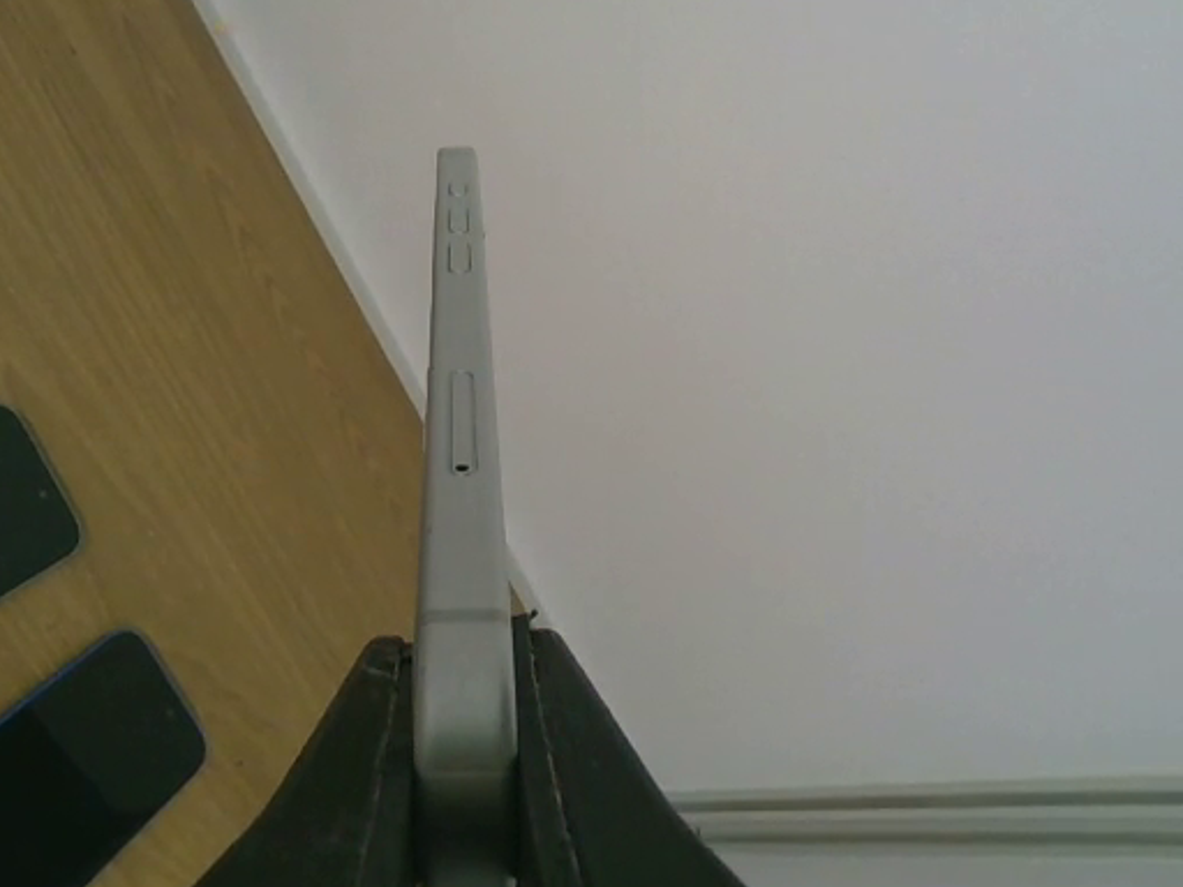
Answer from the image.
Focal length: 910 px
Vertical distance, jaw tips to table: 0.299 m.
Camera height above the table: 0.363 m.
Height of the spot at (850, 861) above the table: 0.137 m.
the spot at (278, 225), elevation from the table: 0.000 m.
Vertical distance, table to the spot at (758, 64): 0.268 m.
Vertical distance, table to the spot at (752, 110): 0.257 m.
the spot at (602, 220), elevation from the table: 0.159 m.
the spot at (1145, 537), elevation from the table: 0.346 m.
